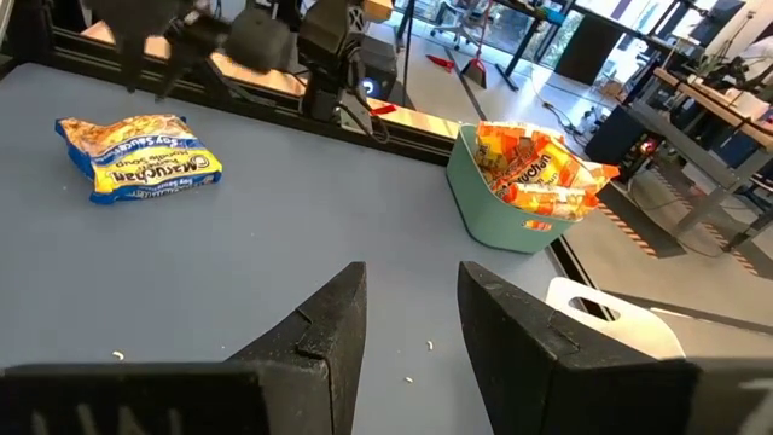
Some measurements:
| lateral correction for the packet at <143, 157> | left |
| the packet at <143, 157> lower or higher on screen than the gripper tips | higher |
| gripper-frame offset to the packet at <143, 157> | 24.9 cm left, 2.6 cm down and 28.7 cm forward |
